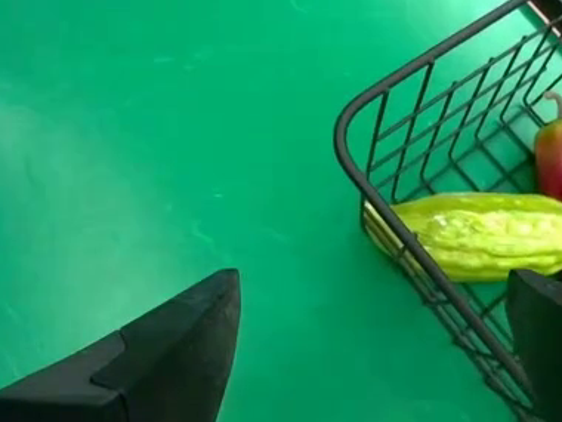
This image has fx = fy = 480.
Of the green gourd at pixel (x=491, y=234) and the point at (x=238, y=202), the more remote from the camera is the point at (x=238, y=202).
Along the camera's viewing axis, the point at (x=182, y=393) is 0.08 metres out.
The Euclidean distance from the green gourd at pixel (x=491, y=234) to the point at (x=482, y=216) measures 0.01 metres.
